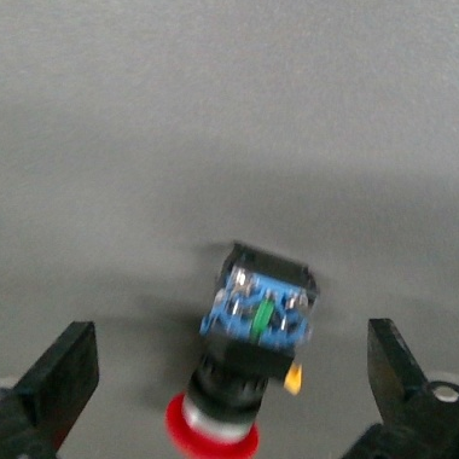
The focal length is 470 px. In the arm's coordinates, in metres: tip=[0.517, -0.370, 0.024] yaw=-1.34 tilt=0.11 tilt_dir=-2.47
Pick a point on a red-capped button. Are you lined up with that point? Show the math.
Red-capped button: pixel (244, 346)
Going straight down, the gripper lands at: (234, 348)
Offset right in the image ≈ 0.003 m
Offset up in the image ≈ 0.000 m
Image right, in the arm's axes = (cos(yaw), sin(yaw)) = (cos(-1.34), sin(-1.34)) = (0.229, -0.973)
Image up, in the arm's axes = (-sin(yaw), cos(yaw)) = (0.973, 0.229)
Move = offset right · image right + offset up · image up = 0.003 · (0.229, -0.973) + 0.000 · (0.973, 0.229) = (0.001, -0.003) m
Target = tip + move = (0.517, -0.370) + (0.001, -0.003) = (0.518, -0.373) m
Distance to move = √(0.001² + (-0.003)²) = 0.003 m
Lined up (within 0.02 m)? 0.003 < 0.02, so yes
